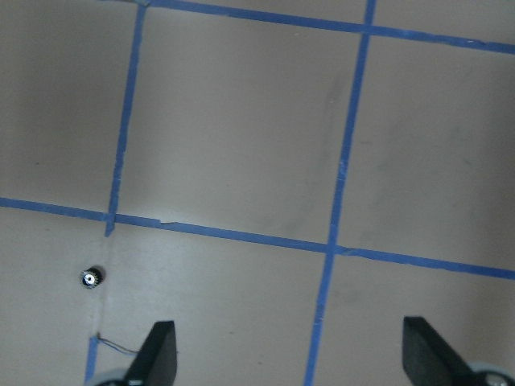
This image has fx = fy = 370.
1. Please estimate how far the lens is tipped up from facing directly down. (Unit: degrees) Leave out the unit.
3
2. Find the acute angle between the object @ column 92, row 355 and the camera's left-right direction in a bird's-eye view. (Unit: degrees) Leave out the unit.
81
